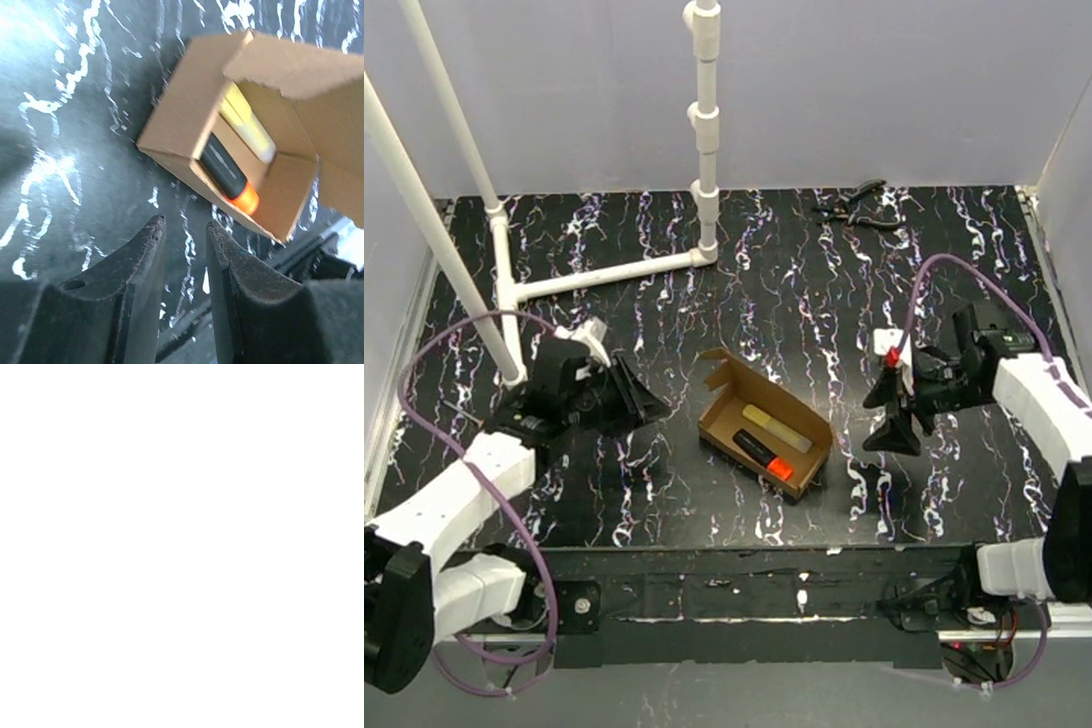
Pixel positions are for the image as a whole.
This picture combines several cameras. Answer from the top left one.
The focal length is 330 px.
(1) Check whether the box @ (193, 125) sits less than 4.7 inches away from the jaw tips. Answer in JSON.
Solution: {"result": true}
